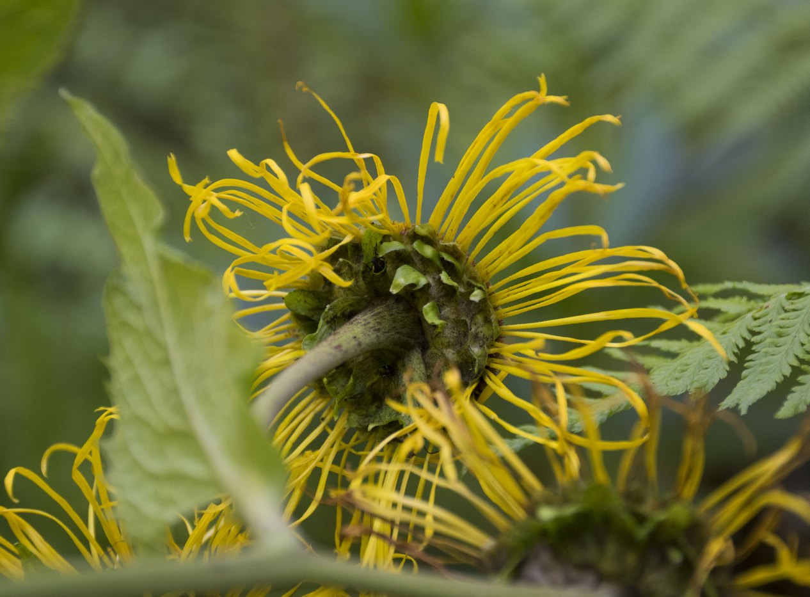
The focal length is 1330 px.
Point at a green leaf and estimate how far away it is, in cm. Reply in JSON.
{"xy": [173, 368], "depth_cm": 15.1}
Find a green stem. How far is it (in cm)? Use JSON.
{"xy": [340, 350], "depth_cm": 18.5}
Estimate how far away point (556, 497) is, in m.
0.154
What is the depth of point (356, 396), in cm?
19.7
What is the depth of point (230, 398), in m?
0.143
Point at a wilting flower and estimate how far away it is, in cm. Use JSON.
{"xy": [423, 283], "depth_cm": 19.4}
